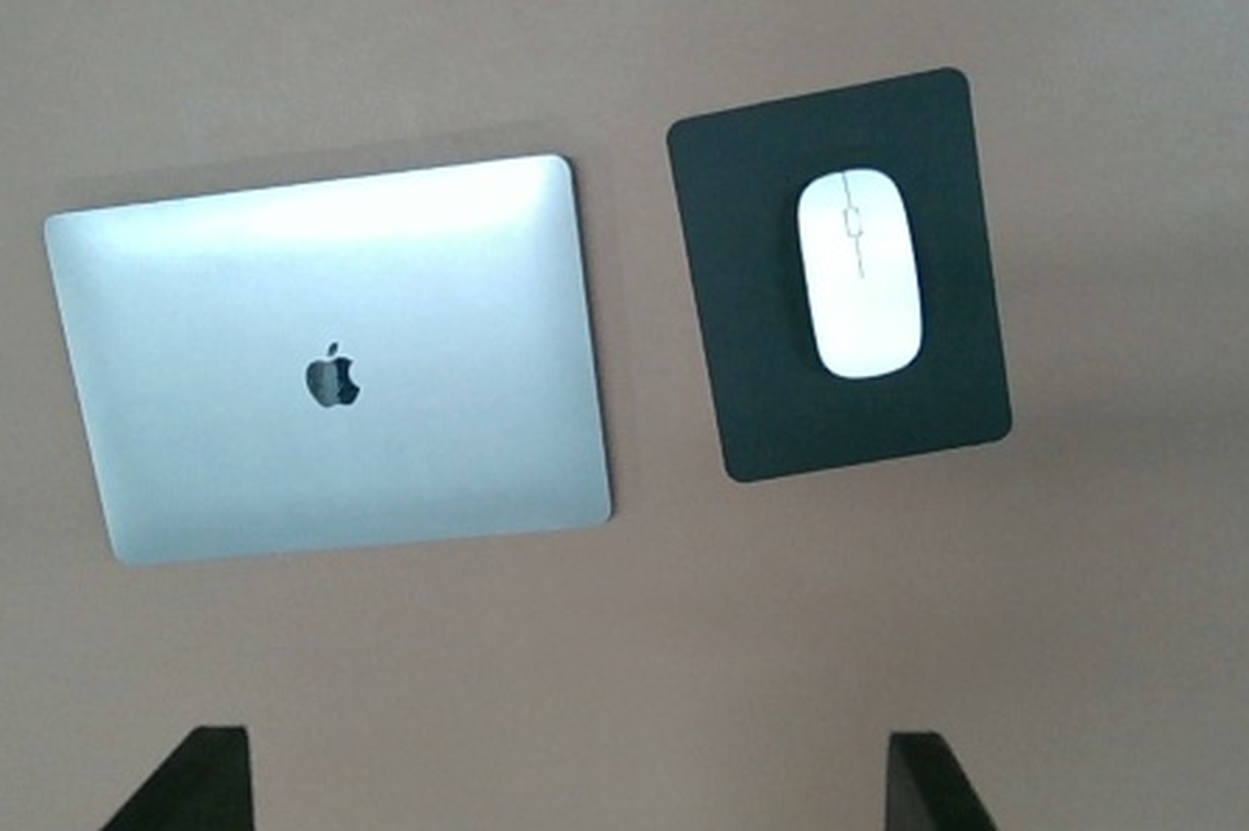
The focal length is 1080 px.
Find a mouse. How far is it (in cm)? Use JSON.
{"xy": [865, 305], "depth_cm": 57.7}
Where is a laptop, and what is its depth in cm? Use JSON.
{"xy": [352, 361], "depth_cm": 61.9}
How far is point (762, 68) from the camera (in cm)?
58.5
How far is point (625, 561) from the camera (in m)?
0.643
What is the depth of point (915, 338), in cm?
58.3
